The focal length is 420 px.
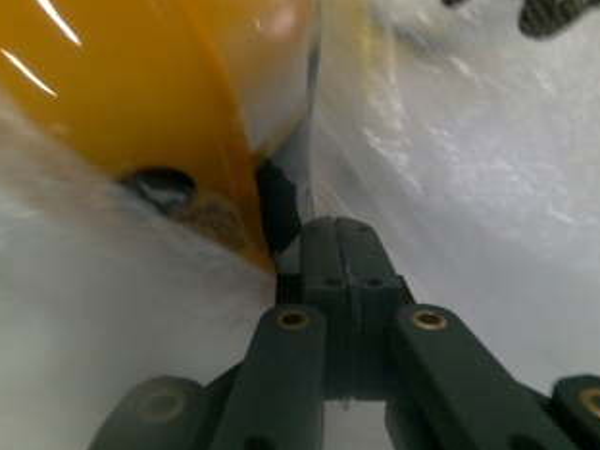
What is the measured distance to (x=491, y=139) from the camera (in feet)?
0.702

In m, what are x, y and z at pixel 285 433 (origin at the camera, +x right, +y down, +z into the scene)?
(-0.002, 0.025, 0.049)

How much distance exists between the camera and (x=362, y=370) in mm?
82

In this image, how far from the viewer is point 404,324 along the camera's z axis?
0.071m

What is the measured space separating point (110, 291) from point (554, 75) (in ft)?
0.787

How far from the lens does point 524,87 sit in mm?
217

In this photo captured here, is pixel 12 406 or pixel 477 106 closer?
pixel 12 406

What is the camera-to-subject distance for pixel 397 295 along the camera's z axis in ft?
0.267

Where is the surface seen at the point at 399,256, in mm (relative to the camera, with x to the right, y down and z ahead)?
(51, 16, 216)

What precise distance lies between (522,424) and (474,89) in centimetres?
20.2

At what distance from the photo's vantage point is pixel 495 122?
0.215m

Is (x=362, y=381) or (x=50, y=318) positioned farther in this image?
(x=50, y=318)

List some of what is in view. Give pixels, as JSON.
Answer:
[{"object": "orange bottle", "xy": [129, 83]}, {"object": "bag film", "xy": [514, 189]}]

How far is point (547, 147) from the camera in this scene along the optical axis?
0.215 metres

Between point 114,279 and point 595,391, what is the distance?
16.3 cm

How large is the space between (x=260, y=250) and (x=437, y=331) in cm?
6.4

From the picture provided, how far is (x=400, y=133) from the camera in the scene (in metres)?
0.216

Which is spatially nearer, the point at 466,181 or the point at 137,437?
the point at 137,437
